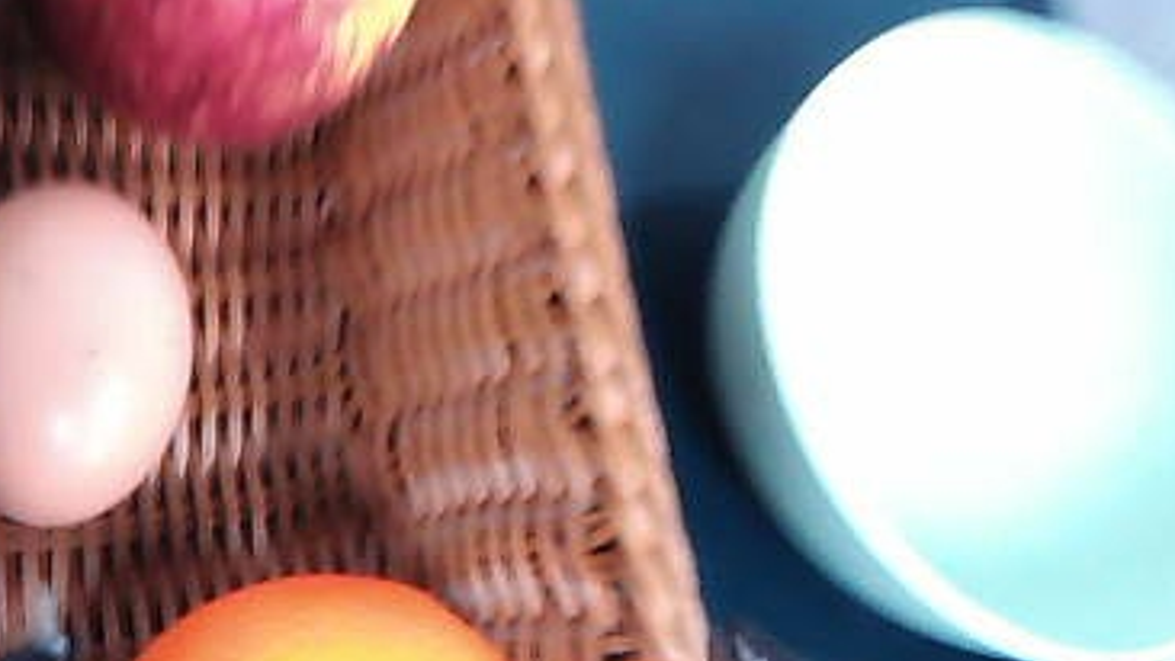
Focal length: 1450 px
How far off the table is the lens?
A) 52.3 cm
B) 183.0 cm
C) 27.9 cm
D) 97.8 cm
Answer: C) 27.9 cm
